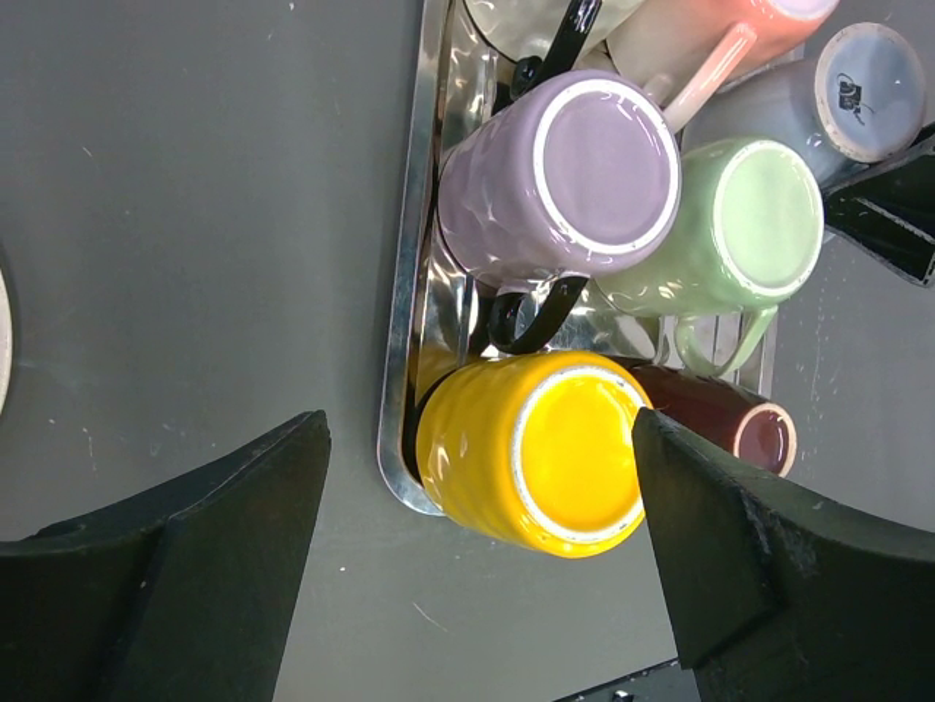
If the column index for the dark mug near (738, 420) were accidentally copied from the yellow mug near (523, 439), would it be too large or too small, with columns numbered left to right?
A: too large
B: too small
B
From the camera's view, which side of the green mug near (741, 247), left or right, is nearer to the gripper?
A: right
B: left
B
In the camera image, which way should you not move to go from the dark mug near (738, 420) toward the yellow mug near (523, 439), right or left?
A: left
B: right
B
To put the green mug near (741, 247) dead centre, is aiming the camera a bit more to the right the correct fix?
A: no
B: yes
B
